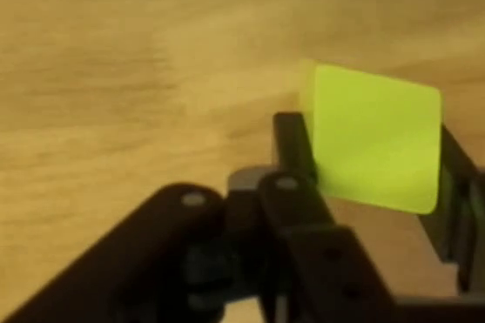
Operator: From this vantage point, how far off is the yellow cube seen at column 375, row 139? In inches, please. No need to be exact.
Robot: 6
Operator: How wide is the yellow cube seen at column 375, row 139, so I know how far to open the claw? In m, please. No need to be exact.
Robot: 0.03
